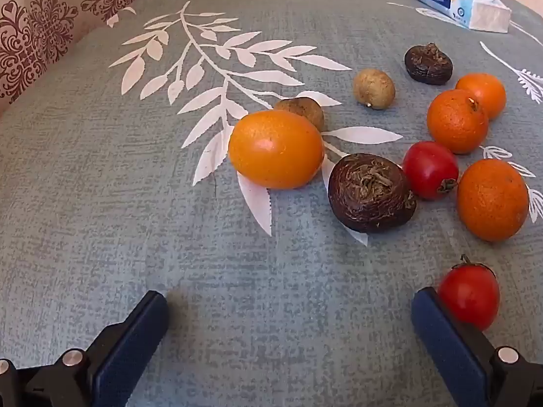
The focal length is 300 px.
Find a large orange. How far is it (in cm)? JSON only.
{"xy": [275, 147], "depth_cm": 12.5}
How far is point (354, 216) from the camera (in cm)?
12.2
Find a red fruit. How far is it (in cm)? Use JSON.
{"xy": [430, 167], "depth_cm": 12.9}
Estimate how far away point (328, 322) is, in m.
0.11
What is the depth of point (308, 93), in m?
0.19
